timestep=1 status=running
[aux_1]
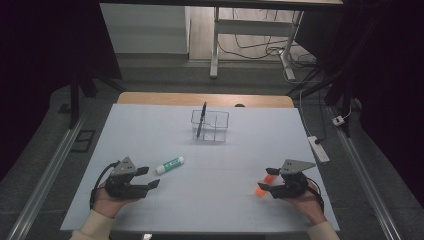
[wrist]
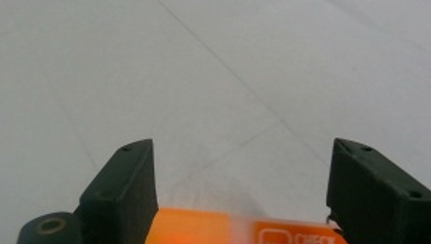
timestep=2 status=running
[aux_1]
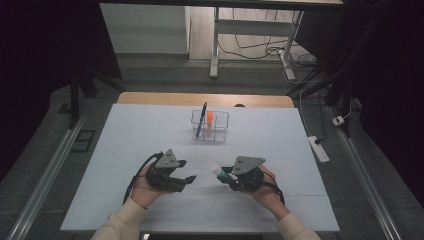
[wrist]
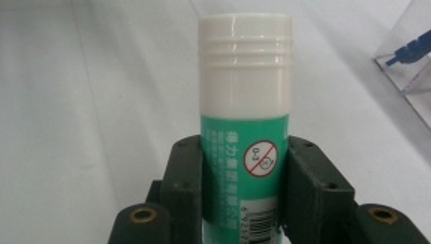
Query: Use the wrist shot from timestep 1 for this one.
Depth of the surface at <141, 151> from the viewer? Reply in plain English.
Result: 88mm.
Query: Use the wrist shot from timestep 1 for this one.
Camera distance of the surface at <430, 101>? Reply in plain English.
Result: Somewhere near 181mm.
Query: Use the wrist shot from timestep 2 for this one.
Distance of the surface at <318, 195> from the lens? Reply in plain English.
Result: Roughly 73mm from the viewpoint.
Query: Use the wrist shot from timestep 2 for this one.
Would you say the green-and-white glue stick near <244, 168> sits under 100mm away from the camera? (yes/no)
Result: yes
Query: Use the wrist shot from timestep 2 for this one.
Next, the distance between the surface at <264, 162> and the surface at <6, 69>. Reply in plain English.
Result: ~186mm
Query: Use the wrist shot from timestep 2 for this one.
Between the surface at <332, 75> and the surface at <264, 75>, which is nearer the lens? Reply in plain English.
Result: The surface at <264, 75> is in front.
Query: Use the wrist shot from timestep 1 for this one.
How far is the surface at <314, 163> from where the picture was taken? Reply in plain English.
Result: Somewhere near 157mm.
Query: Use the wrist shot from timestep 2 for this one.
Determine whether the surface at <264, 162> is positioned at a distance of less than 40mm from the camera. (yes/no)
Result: no
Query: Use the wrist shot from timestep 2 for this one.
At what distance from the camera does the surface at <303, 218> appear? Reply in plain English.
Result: 81mm or so.
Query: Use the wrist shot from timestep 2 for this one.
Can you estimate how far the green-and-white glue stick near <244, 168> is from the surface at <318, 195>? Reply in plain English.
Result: Roughly 21mm.
